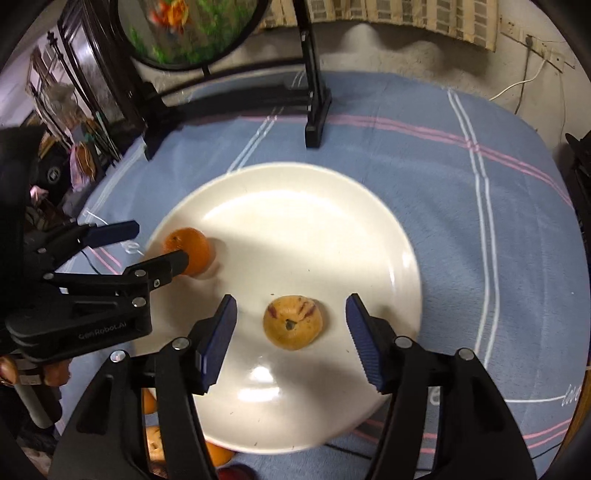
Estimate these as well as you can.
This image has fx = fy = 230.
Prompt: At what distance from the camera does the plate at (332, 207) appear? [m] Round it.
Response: Roughly 0.20 meters.

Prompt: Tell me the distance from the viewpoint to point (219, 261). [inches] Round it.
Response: It's roughly 8 inches from the lens.

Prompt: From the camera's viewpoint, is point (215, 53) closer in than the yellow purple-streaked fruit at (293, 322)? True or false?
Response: false

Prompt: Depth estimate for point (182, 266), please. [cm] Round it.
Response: The depth is 17 centimeters.

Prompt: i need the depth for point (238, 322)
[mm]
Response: Somewhere near 180 millimeters.

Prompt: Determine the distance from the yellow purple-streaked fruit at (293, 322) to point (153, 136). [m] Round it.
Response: It comes to 0.46 meters.

